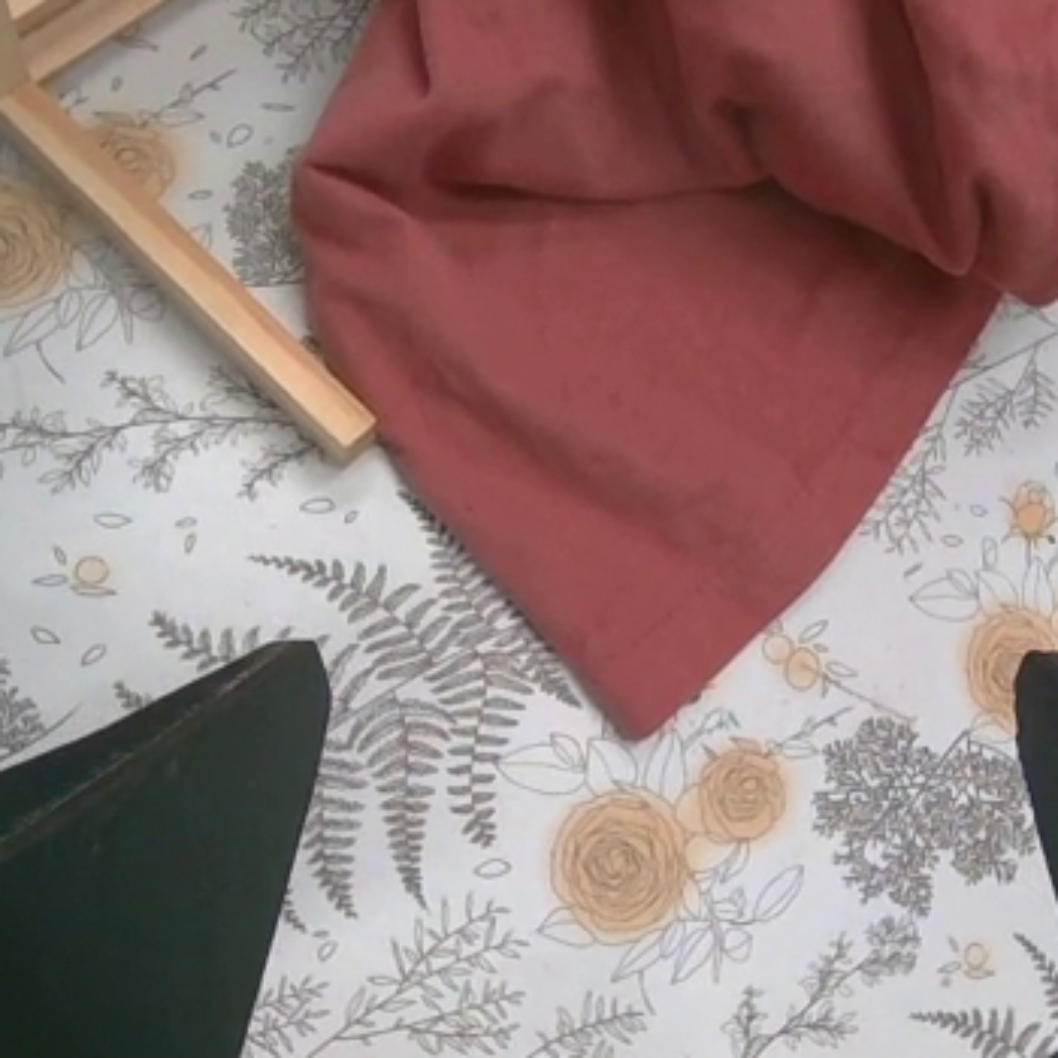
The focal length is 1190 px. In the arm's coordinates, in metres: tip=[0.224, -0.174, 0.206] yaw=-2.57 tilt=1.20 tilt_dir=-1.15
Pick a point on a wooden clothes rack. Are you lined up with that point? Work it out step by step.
Wooden clothes rack: pixel (13, 22)
Where the gripper would land, going straight down: (423, 786)
Offset right in the picture ≈ -0.117 m
Offset up in the picture ≈ 0.170 m
Picture right, in the arm's axes = (cos(yaw), sin(yaw)) = (cos(-2.57), sin(-2.57)) = (-0.841, -0.541)
Picture up, in the arm's axes = (-sin(yaw), cos(yaw)) = (0.541, -0.841)
Move = offset right × picture right + offset up × picture up = -0.117 × (-0.841, -0.541) + 0.170 × (0.541, -0.841) = (0.190, -0.080) m
New position = tip + move = (0.224, -0.174) + (0.190, -0.080) = (0.414, -0.254) m
Length of the move = √(0.190² + (-0.080)²) = 0.206 m
Lined up (within 0.02 m)? 0.206 ≥ 0.02, so no
